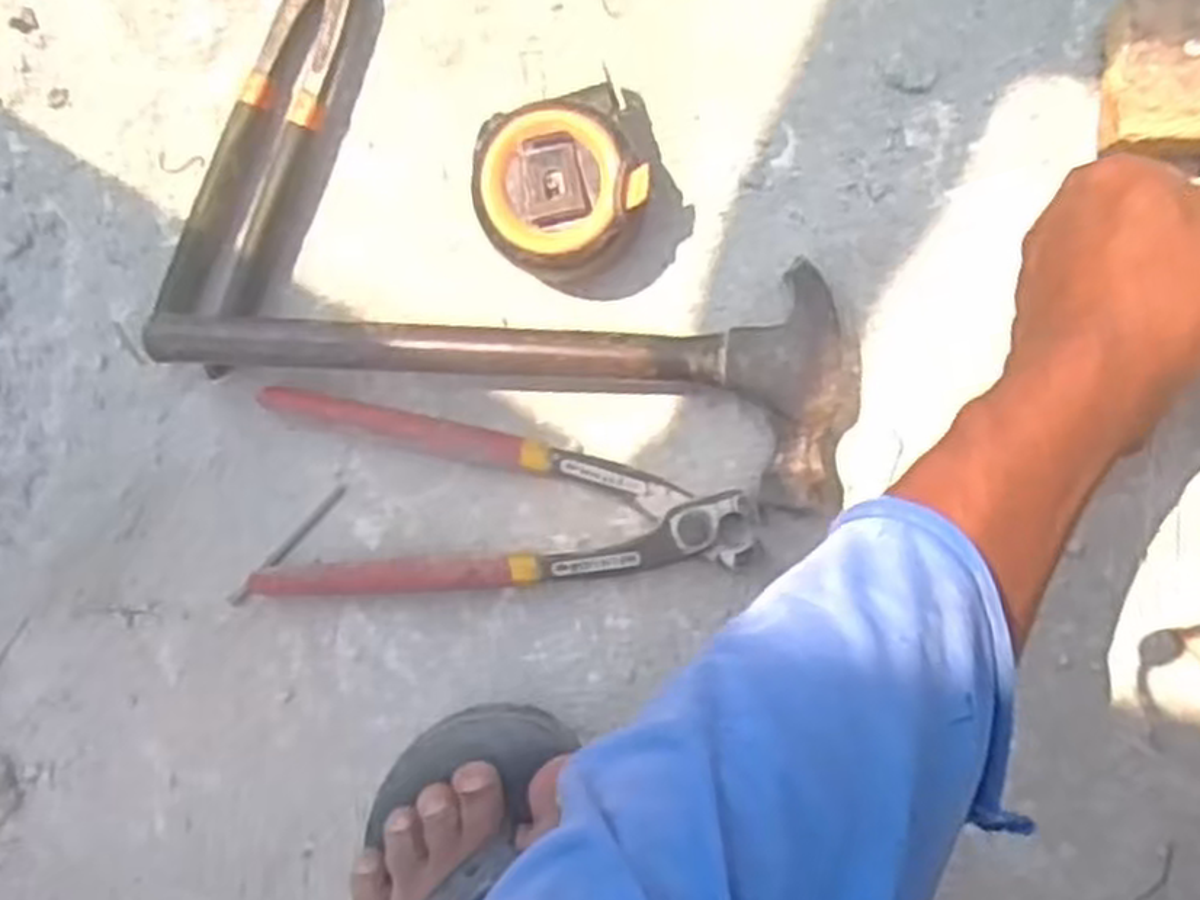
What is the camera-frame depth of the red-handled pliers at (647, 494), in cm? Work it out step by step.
Edges: (266, 562), (738, 562)
Physical span parallel to the image plane ~ 19.7 cm
Apparent span = 738 - 266 = 472 px
Focal length ~ 1080 px
Depth = focal length * physical span / apparent span = 1080 * 19.7 / 472 = 45.1 cm
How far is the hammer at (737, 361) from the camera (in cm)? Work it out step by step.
Edges: (150, 316), (838, 478)
Physical span parallel to the image plane ~ 28.8 cm
Apparent span = sqrt((838 - 150)**2 + (478 - 316)**2) = 707 px
Depth = focal length * physical span / apparent span = 1080 * 28.8 / 707 = 44.0 cm
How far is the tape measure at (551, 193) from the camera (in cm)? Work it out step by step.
Edges: (558, 96), (559, 282)
Physical span parallel to the image plane ~ 7.5 cm
Apparent span = sqrt((559 - 558)**2 + (282 - 96)**2) = 186 px
Depth = focal length * physical span / apparent span = 1080 * 7.5 / 186 = 43.5 cm
